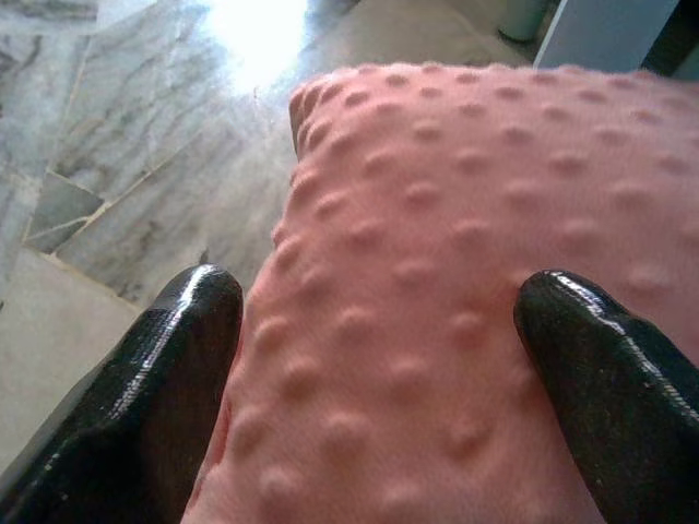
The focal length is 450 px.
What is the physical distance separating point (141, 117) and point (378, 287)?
719 mm

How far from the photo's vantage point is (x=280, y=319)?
0.123 m

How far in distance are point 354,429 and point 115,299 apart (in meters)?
0.507

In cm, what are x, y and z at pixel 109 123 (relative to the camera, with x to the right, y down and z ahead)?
(-37.9, -21.6, 69.0)

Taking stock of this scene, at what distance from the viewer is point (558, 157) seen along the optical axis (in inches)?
5.30

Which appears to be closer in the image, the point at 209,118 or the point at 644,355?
the point at 644,355

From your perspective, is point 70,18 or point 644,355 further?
point 70,18

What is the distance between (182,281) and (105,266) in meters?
0.529

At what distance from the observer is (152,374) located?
6.2 cm

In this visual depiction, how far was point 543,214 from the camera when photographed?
122 millimetres

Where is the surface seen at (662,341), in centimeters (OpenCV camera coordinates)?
(4.8, 1.2, 6.9)

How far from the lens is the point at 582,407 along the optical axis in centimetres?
7.7

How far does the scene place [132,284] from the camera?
0.532 metres

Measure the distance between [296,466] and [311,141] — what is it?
120 millimetres

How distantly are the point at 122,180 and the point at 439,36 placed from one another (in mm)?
659

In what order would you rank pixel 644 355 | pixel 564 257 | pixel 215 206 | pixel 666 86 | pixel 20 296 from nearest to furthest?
1. pixel 644 355
2. pixel 564 257
3. pixel 666 86
4. pixel 20 296
5. pixel 215 206

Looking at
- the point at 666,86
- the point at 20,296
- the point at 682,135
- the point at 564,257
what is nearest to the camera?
the point at 564,257

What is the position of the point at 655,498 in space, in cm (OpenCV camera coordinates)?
(4.3, 3.3, 6.3)

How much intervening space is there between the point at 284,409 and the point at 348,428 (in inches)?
0.69

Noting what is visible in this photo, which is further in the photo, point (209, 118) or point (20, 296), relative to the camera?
point (209, 118)

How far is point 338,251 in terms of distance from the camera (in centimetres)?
12.8

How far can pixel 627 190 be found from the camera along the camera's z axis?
12.4 centimetres

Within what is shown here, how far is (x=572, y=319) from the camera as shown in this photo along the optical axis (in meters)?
0.081
